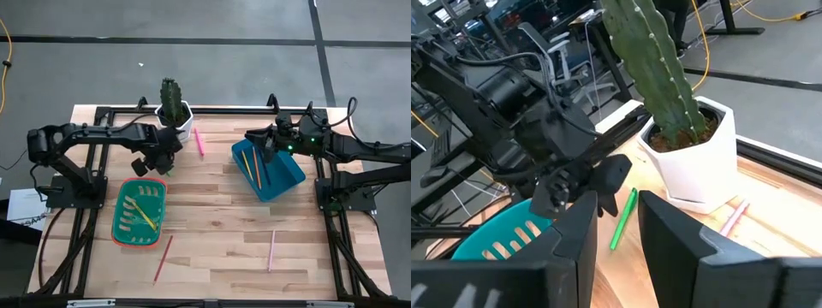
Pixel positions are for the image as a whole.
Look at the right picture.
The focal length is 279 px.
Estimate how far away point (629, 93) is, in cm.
290.3
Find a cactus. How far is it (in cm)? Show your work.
Location: (653, 60)
Edge pixels: (632, 77), (678, 59)
Apparent span = √((678 − 632)² + (77 − 59)²) = 49 px
Physical span ≈ 6.1 cm
Distance from the camera = focal length × physical span ÷ apparent span = 279 × 6.1 ÷ 49 = 34.7 cm
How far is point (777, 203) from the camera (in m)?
0.40
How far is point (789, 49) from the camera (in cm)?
222.6
